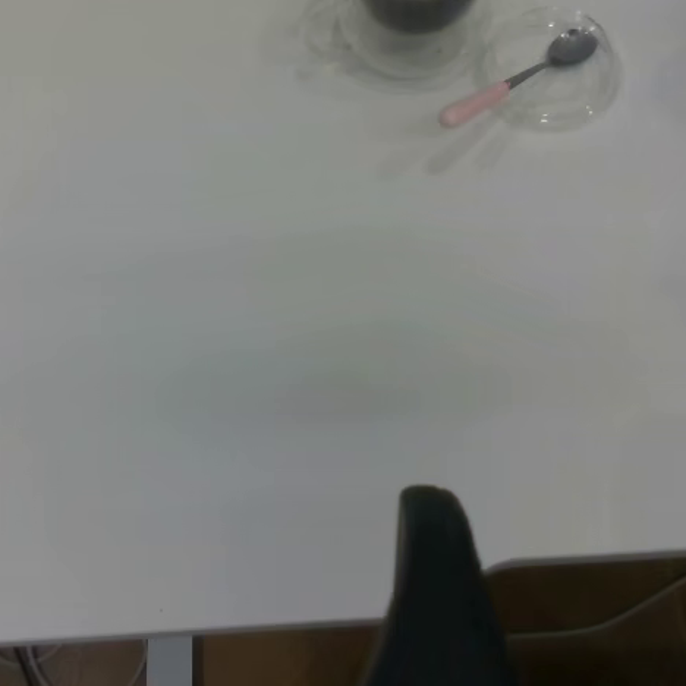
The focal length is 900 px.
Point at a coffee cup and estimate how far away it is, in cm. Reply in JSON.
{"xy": [415, 5], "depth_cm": 52.9}
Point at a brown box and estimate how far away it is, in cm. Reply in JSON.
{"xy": [626, 614], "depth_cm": 115.1}
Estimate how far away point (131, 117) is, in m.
0.595
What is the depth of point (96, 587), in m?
0.466
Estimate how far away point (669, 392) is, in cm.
48.6
